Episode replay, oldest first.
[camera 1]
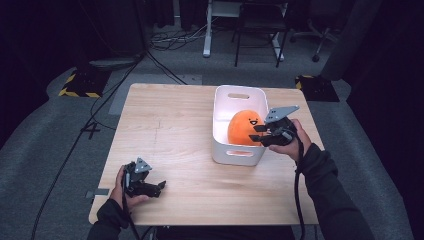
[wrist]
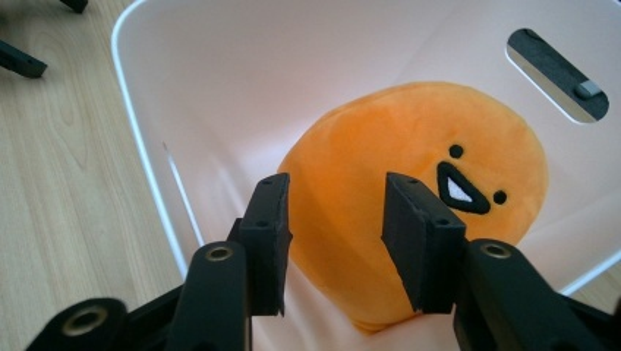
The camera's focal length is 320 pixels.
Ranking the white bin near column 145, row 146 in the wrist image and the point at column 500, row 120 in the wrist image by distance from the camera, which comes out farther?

Looks like the point at column 500, row 120 in the wrist image.

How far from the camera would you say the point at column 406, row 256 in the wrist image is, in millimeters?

Maybe 87 mm.

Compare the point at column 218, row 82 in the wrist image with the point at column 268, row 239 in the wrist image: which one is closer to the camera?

The point at column 268, row 239 in the wrist image is closer to the camera.

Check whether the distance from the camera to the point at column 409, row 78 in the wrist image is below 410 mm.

yes

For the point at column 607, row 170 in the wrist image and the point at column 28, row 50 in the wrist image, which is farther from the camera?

The point at column 28, row 50 in the wrist image is farther.

